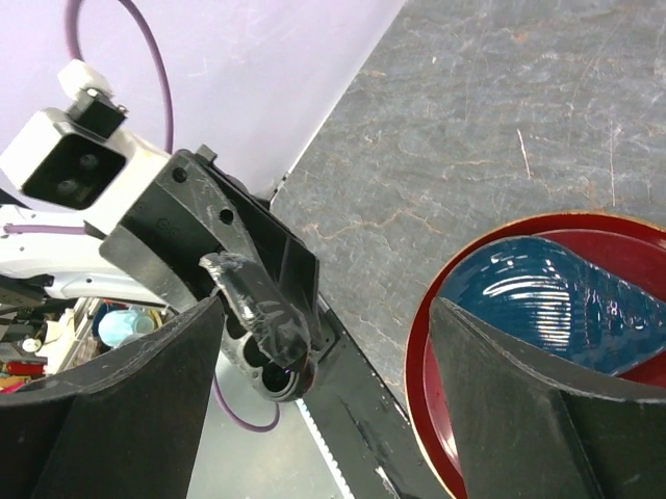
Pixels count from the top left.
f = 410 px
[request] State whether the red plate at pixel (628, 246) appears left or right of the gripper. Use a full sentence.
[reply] From the hand's current position, the red plate is to the right.
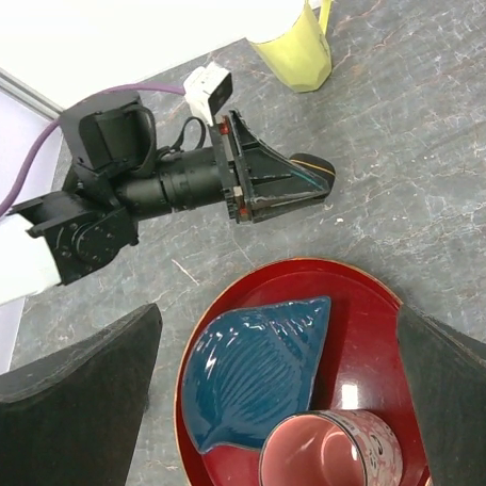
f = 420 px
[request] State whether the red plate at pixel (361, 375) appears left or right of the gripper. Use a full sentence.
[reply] From the hand's current position, the red plate is to the right.
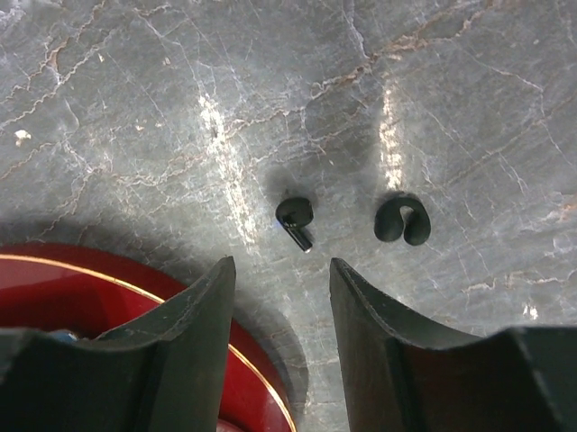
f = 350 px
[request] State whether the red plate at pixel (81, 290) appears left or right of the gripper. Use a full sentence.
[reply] From the hand's current position, the red plate is to the left.
